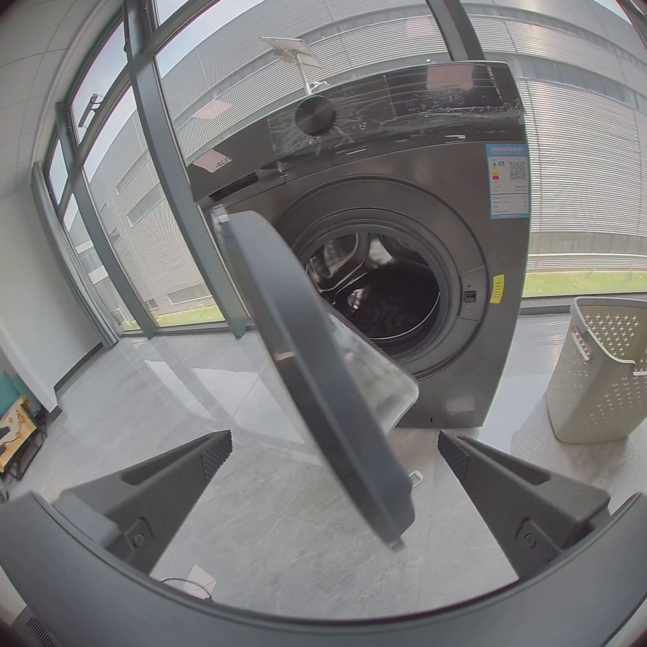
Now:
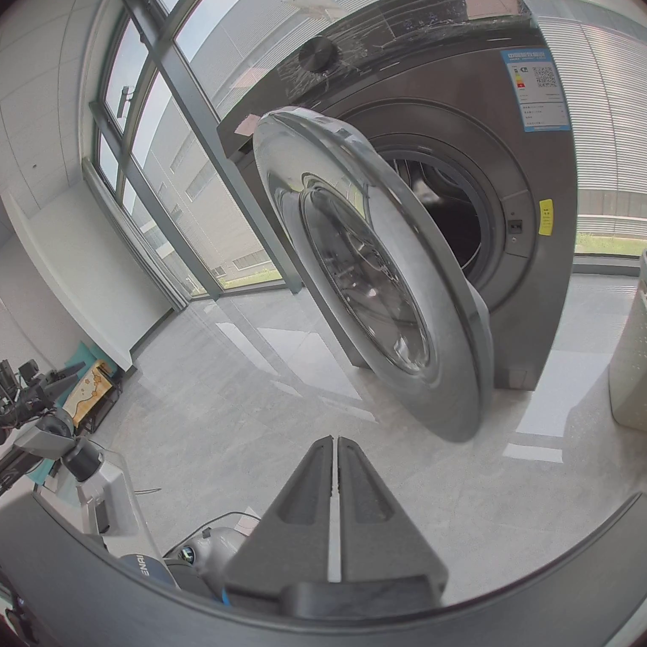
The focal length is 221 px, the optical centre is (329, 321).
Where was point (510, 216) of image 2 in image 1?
[467, 288]
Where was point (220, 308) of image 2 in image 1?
[154, 348]
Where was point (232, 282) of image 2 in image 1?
[165, 317]
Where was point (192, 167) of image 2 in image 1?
[138, 190]
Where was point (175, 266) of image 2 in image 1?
[107, 294]
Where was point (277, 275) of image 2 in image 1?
[218, 315]
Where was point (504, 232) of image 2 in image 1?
[460, 301]
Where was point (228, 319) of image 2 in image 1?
[163, 362]
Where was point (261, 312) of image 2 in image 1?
[200, 355]
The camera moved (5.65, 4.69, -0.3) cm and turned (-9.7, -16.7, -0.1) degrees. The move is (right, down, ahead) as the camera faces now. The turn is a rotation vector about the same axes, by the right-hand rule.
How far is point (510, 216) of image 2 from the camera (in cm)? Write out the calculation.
Same point in image 1: (467, 288)
Lens distortion: too large to triangulate
Depth by eye: about 24.8 cm
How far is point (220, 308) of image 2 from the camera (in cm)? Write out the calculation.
Same point in image 1: (154, 348)
Lens distortion: too large to triangulate
Depth by eye: about 215.2 cm
